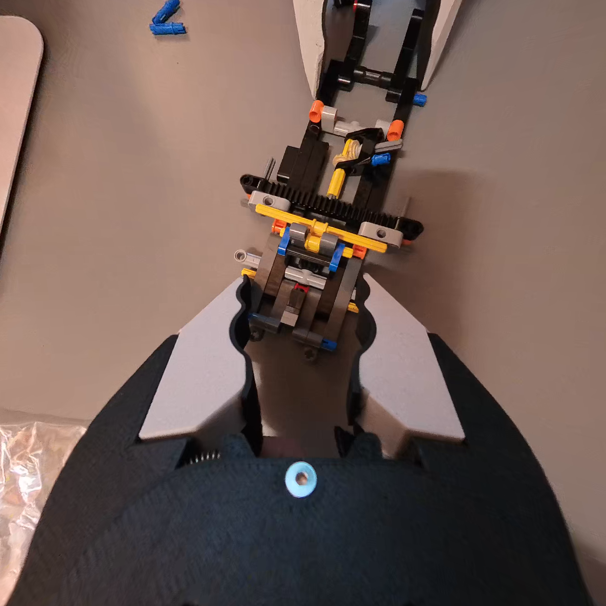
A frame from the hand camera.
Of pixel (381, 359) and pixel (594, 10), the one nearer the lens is pixel (381, 359).
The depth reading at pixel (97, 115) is 178 mm.
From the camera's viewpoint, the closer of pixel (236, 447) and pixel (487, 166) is pixel (236, 447).
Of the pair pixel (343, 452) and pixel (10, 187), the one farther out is pixel (10, 187).
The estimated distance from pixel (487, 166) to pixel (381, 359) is 153 mm.
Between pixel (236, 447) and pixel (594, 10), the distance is 311 mm.
